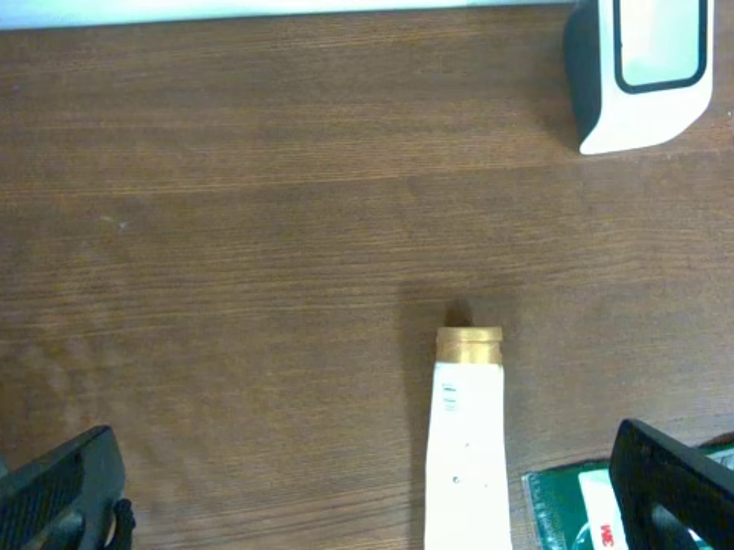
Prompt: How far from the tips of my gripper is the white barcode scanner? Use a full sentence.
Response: The white barcode scanner is located 0.384 m from the end effector's fingertips.

